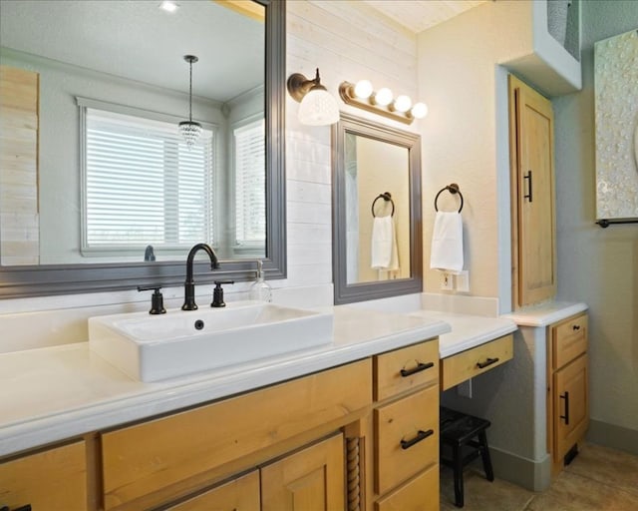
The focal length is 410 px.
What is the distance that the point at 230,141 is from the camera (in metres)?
1.57

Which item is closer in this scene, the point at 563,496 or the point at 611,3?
the point at 563,496

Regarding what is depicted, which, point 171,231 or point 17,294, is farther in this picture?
point 171,231

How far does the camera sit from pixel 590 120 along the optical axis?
7.59 feet

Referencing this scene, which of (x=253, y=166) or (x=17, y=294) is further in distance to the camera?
(x=253, y=166)

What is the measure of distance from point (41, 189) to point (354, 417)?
108 cm

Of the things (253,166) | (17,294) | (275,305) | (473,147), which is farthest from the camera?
(473,147)

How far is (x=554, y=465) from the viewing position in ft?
6.46

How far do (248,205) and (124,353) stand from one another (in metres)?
0.85

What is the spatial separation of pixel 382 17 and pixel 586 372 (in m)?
2.21

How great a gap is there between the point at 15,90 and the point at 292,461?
1.23 metres

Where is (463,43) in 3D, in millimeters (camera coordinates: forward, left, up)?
(2129, -740, 1088)

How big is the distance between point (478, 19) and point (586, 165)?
3.32 feet

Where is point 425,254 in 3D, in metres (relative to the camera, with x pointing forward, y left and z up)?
(2.31, -0.59, 0.01)

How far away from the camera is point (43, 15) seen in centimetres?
118

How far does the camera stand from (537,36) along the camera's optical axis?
6.28ft

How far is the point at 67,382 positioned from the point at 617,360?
8.43ft

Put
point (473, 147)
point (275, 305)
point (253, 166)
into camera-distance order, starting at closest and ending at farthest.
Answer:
1. point (275, 305)
2. point (253, 166)
3. point (473, 147)

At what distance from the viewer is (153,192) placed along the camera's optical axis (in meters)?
1.39

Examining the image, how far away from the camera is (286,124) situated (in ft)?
5.65

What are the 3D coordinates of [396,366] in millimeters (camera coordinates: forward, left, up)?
(1229, -229, -330)

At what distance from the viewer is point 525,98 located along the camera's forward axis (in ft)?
7.02

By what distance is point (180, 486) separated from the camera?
0.82m
